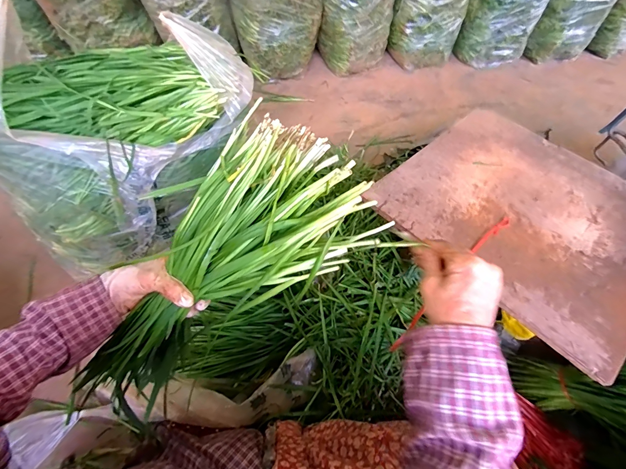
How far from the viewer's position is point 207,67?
1.760ft

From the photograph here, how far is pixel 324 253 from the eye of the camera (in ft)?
1.18

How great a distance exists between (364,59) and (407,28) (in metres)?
0.20

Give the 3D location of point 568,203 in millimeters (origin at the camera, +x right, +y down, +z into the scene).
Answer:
(465, -56, 569)

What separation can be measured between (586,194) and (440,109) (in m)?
0.84

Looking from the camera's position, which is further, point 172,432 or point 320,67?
point 320,67

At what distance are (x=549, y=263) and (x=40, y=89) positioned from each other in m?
0.91

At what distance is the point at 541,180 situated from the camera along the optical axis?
601mm

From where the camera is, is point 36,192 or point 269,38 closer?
point 36,192

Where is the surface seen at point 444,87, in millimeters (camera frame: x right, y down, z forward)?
(588, -658, 1395)

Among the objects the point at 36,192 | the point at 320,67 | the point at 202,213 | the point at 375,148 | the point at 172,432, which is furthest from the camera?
the point at 320,67

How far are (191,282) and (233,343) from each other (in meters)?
0.39

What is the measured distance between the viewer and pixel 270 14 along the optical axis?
1181 mm

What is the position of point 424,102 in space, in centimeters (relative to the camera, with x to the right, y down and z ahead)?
(47.0, -55.9, 131.9)

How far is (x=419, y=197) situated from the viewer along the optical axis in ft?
1.88

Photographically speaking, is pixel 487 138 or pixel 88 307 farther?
pixel 487 138

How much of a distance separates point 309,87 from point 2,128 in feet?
3.64

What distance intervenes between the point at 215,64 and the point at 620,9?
1903 mm

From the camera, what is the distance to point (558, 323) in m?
0.45

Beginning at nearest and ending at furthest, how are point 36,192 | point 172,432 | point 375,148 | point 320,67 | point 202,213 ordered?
point 202,213 → point 172,432 → point 36,192 → point 375,148 → point 320,67

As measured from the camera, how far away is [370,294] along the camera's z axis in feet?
2.24

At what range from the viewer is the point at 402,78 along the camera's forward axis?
1413 mm

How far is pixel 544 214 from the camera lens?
1.827 feet
